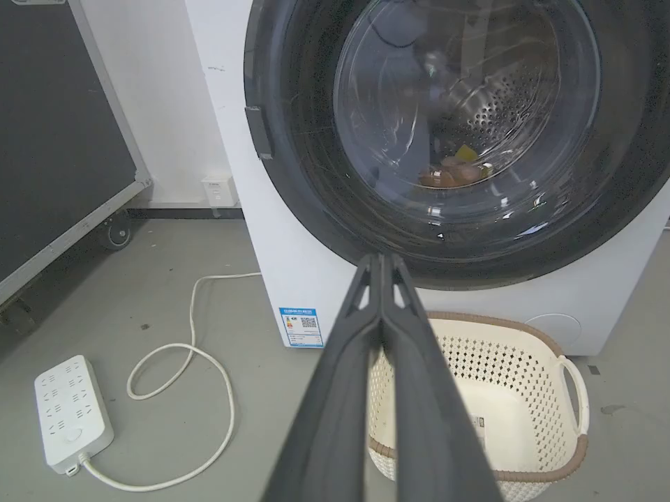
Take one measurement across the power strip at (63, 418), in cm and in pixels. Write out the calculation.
Real size ≈ 11.3 cm
Edge pixels: (40, 426), (104, 406)
Size in the image = √((104 − 40)² + (426 − 406)²) = 67 px
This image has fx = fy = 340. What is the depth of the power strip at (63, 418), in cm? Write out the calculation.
Distance = focal length × real size / size in the image = 340 × 11.3 / 67 = 57.3 cm
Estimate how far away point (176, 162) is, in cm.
108.7
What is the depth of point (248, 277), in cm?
92.1
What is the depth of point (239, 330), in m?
0.767
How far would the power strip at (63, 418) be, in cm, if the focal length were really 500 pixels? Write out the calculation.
Distance = focal length × real size / size in the image = 500 × 11.3 / 67 = 84.3 cm
